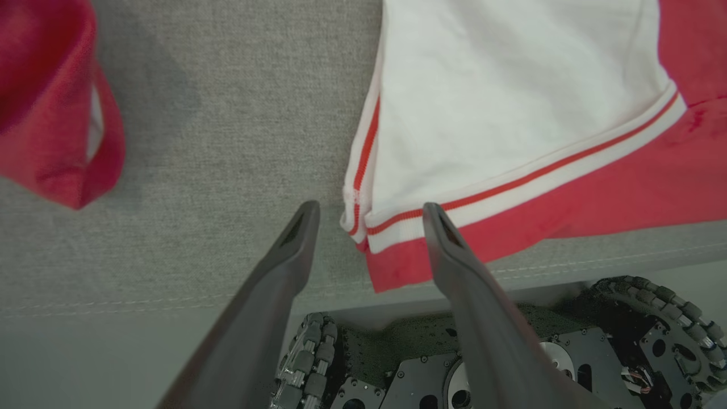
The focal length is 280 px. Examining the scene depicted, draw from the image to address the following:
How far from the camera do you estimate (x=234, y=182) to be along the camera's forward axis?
4.66 inches

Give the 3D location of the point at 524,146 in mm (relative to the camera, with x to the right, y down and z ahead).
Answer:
(81, -25, 138)

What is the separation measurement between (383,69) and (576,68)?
0.097 metres

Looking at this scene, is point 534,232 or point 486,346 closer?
point 486,346

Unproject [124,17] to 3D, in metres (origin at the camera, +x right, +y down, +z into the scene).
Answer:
(-0.095, -0.071, 0.105)

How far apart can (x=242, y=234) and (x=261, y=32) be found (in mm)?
85

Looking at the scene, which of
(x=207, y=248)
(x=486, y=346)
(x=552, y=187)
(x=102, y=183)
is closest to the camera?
(x=486, y=346)

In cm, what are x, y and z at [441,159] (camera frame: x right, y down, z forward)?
(3.7, -1.7, 13.0)

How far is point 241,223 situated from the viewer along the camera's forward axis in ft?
0.399

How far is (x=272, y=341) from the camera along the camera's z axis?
66 millimetres

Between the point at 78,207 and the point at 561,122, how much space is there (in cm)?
20.7

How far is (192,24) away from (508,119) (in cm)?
14.5

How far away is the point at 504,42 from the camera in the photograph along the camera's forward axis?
0.122m

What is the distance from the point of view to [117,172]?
10.6 centimetres

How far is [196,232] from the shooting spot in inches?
4.73

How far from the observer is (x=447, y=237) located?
0.089 meters

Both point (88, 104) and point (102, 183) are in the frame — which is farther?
point (102, 183)

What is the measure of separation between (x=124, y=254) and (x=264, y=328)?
0.324 ft

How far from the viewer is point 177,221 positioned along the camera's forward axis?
118mm

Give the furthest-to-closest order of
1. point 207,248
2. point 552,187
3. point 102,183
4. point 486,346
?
point 552,187 → point 207,248 → point 102,183 → point 486,346

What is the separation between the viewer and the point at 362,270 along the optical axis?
0.451 feet

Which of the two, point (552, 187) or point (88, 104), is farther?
point (552, 187)

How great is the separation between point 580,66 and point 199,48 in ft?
0.568
